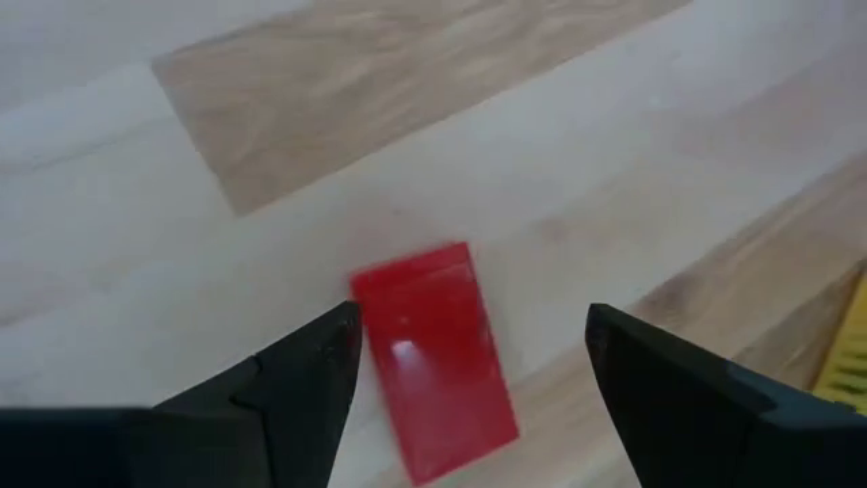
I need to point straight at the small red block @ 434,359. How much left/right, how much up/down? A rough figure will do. left by 10 mm, then down by 17 mm
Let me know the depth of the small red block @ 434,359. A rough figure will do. about 123 mm
